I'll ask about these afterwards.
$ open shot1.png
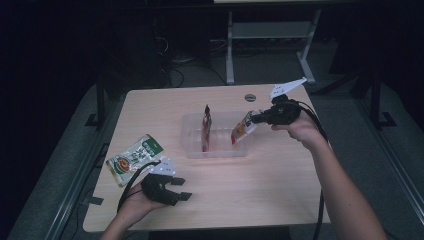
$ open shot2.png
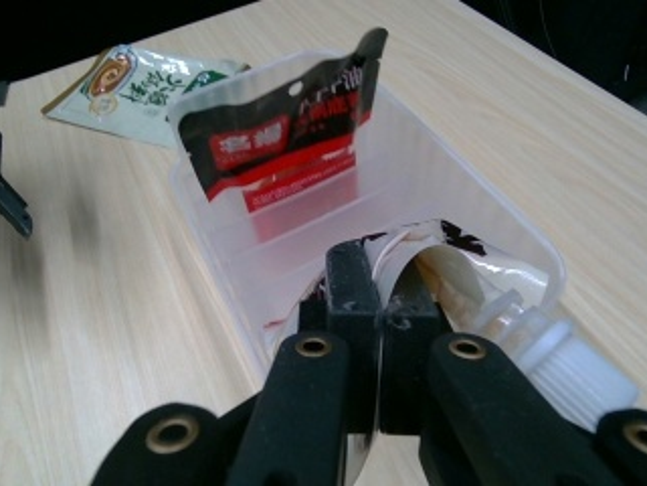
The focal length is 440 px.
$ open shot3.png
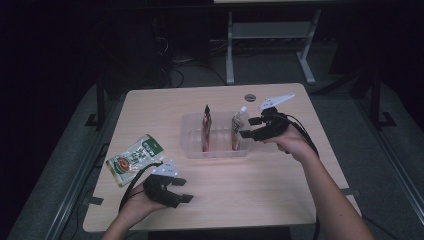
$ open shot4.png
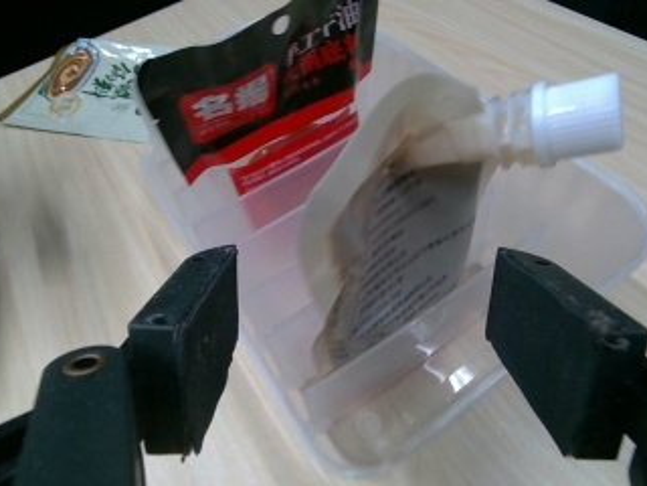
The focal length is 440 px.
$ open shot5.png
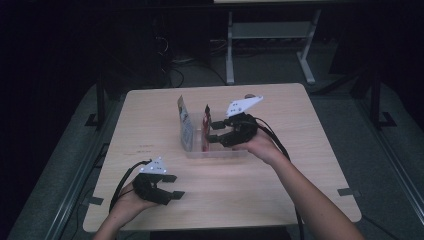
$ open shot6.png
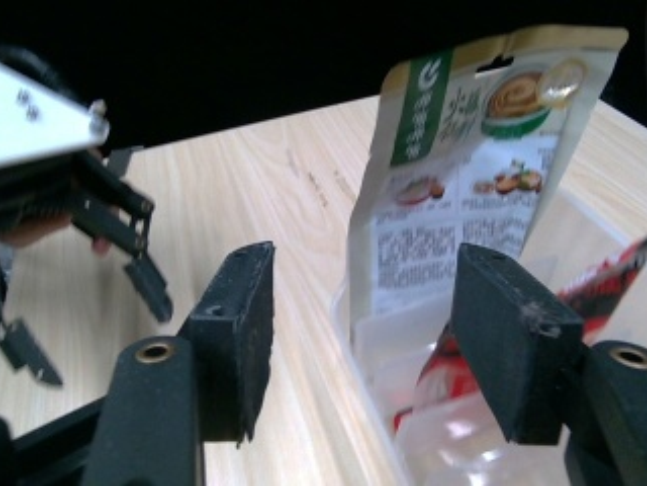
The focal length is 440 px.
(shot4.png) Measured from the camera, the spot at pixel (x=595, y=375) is 0.07 m away.
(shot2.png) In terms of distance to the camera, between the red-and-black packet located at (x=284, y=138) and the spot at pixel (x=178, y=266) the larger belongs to the spot at pixel (x=178, y=266).
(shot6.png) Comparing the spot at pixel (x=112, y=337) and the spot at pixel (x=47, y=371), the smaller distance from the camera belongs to the spot at pixel (x=47, y=371).
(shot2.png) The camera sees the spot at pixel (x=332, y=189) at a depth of 0.28 m.
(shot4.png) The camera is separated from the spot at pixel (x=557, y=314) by 0.08 m.
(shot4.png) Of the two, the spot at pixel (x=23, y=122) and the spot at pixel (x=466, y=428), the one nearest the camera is the spot at pixel (x=466, y=428).
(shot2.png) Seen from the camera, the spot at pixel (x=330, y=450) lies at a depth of 0.05 m.
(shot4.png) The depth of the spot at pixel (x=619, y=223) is 0.16 m.
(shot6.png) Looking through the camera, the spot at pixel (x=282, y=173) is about 0.42 m away.
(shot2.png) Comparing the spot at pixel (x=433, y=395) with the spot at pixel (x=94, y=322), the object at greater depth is the spot at pixel (x=94, y=322).
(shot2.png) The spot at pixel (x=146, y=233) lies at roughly 0.34 m from the camera.
